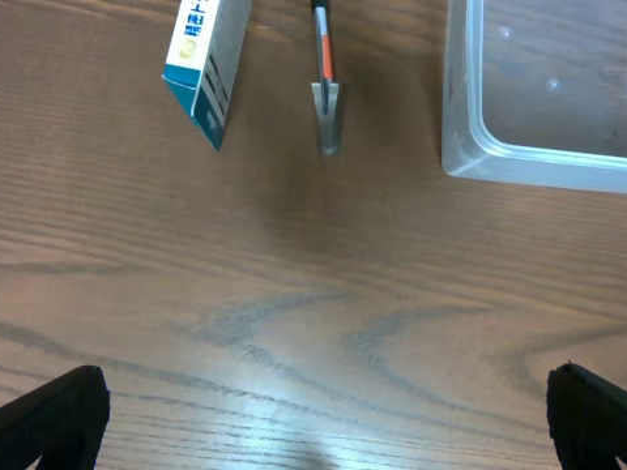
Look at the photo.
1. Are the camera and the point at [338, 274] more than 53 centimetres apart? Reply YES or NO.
NO
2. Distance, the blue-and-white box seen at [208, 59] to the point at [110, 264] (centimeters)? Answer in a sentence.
The actual distance between the blue-and-white box seen at [208, 59] and the point at [110, 264] is close to 15.8 centimetres.
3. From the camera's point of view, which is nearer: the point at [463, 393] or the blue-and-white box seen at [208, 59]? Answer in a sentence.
Of the blue-and-white box seen at [208, 59] and the point at [463, 393], the one nearer the lens is the blue-and-white box seen at [208, 59].
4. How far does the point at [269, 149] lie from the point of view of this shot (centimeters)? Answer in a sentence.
From the lens, the point at [269, 149] is about 31.4 centimetres away.
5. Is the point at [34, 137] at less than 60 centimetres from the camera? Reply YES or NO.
YES
